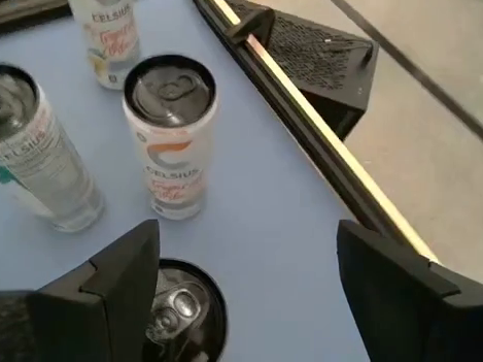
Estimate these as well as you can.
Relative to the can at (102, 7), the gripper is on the right.
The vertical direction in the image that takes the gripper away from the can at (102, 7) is down.
